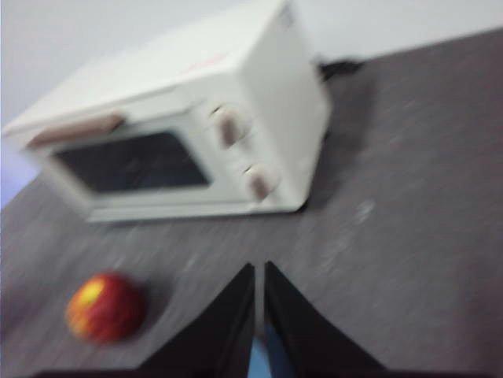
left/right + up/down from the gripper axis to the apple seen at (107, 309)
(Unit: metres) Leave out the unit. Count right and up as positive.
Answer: [-0.152, -0.171]
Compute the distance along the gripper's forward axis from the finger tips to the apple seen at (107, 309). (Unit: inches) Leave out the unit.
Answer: 7.3
